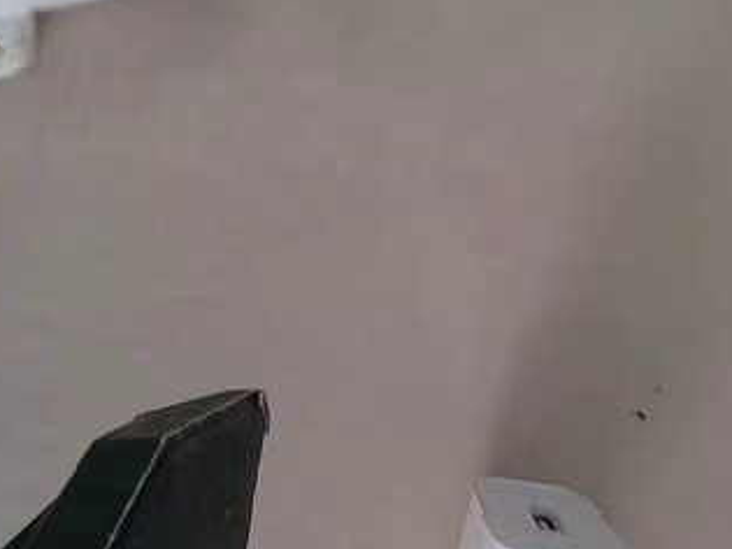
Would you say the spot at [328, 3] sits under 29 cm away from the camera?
Yes.
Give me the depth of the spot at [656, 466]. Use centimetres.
About 18.3 cm.
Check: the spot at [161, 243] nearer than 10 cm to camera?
No.
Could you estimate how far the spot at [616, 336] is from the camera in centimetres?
About 18.2 cm.
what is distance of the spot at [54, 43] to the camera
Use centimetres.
About 16.6 cm.
